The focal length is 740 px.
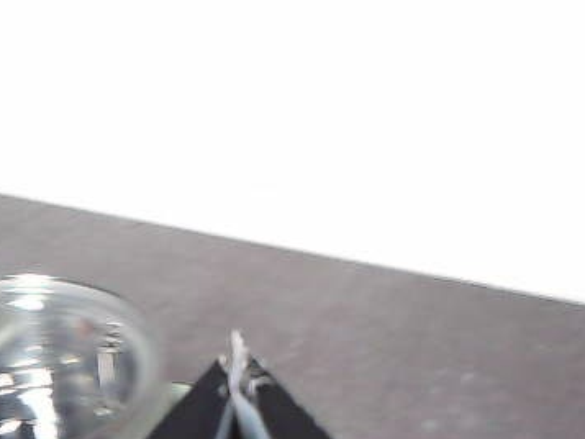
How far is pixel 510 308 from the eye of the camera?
2.668 ft

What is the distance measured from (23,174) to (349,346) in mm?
592

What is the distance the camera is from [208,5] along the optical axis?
34.00 inches

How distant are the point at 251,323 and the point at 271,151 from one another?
0.777 ft

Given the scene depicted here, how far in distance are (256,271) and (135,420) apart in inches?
18.41

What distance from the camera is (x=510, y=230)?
2.732 feet

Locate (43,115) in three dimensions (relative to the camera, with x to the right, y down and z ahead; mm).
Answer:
(-347, -145, 1011)

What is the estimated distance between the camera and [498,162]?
2.656 ft

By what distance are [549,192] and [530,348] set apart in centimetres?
16.9

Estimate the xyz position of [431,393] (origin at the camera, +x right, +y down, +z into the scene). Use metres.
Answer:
(0.124, 0.157, 0.671)

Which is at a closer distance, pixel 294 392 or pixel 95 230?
pixel 294 392

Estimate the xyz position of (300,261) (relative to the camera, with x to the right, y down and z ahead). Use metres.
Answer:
(0.010, 0.052, 0.909)

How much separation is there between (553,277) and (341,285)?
22.9 cm

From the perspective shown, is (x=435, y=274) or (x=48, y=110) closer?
(x=435, y=274)

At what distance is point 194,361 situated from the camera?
27.79 inches

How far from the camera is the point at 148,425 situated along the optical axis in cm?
42.9

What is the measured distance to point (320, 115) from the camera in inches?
34.06

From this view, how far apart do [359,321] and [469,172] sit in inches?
8.08

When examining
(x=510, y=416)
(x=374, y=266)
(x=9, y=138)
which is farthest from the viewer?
(x=9, y=138)

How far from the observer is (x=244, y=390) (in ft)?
0.373

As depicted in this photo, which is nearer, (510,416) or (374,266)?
(510,416)

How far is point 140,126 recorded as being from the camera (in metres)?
0.963

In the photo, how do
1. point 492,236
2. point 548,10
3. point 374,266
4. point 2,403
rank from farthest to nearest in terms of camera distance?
point 374,266, point 492,236, point 548,10, point 2,403
